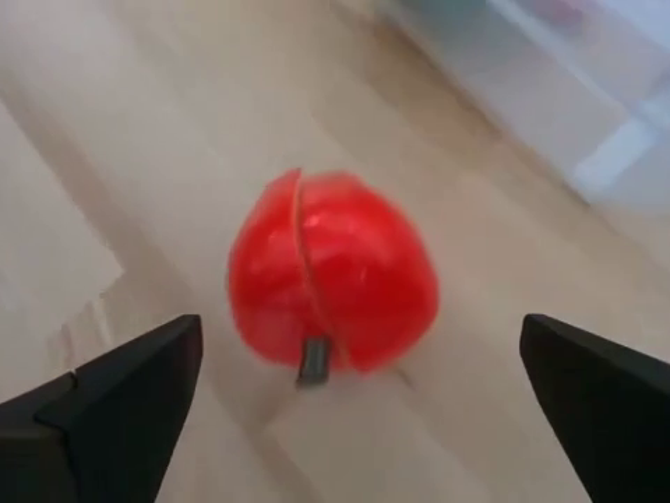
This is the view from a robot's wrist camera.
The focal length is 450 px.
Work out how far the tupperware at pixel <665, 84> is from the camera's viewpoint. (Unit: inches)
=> about 6.5 inches
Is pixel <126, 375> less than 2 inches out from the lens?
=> no
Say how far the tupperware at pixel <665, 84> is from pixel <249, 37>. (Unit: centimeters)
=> about 16.1 centimeters
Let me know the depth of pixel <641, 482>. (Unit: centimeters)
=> about 7.4 centimeters
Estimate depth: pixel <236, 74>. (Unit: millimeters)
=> about 187 millimeters
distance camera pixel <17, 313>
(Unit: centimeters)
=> about 16.9 centimeters
